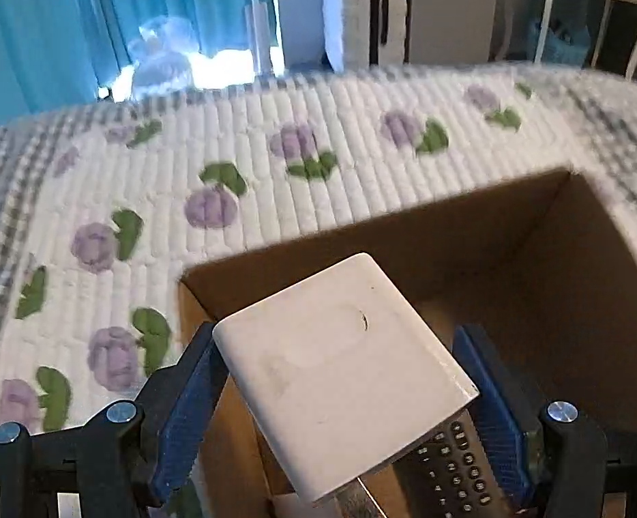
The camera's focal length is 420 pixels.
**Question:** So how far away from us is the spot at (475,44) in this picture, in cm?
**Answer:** 151.3 centimetres

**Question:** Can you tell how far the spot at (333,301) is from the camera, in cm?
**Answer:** 10.6 centimetres

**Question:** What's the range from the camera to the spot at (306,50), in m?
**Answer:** 1.767 metres

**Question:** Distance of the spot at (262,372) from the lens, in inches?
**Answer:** 3.8 inches

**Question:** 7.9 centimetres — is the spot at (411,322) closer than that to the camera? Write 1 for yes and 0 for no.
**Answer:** 0

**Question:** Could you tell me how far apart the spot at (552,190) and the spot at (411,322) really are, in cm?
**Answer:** 16.0 centimetres

